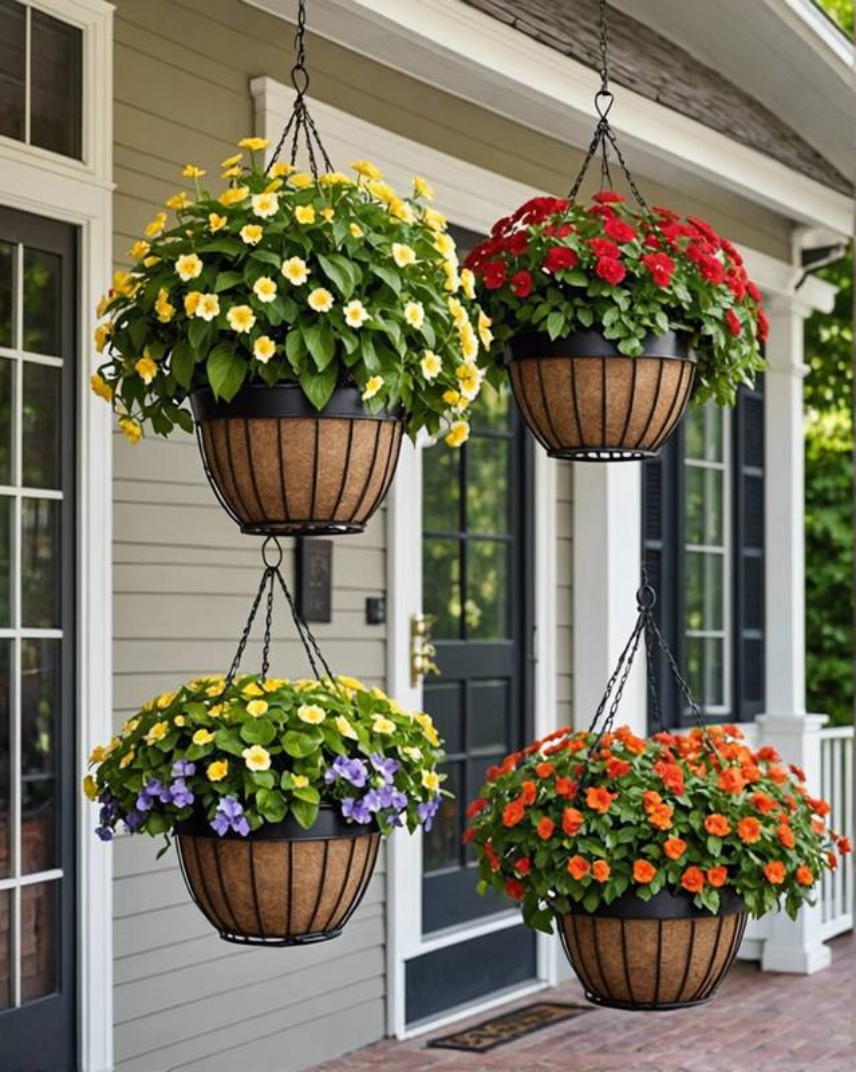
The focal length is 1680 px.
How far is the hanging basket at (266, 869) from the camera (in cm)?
240.0
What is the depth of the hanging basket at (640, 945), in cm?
250.6
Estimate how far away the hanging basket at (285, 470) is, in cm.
235.9
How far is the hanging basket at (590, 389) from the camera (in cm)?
267.0
